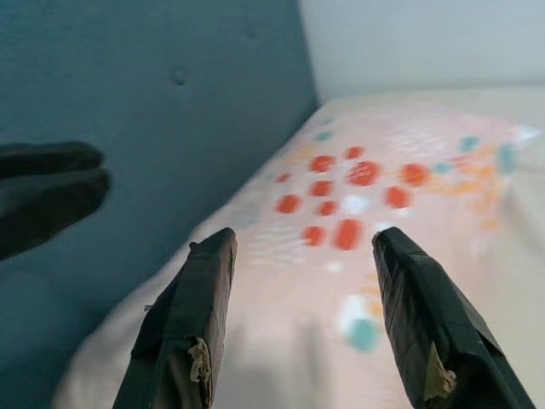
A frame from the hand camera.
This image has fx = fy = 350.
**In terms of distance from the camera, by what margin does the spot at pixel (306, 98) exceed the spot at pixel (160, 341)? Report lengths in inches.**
31.2 in.

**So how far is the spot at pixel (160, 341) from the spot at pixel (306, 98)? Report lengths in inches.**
33.3 in.

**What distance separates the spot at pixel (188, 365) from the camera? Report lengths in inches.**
2.6 in.

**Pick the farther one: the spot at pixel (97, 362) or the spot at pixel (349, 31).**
The spot at pixel (349, 31).

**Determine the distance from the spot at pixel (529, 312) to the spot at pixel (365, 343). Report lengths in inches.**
9.0 in.

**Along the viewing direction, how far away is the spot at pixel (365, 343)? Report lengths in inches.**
10.4 in.

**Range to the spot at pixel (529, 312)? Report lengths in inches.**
14.5 in.

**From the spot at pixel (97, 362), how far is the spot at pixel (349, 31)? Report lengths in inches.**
31.7 in.

